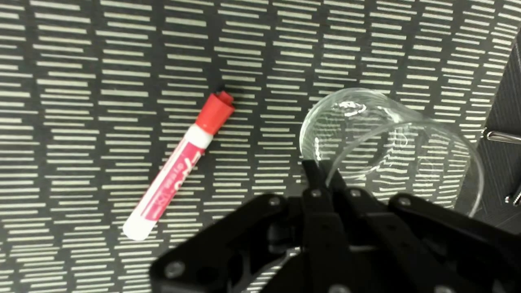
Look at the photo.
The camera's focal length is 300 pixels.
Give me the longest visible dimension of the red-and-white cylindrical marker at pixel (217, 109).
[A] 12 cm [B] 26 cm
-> A
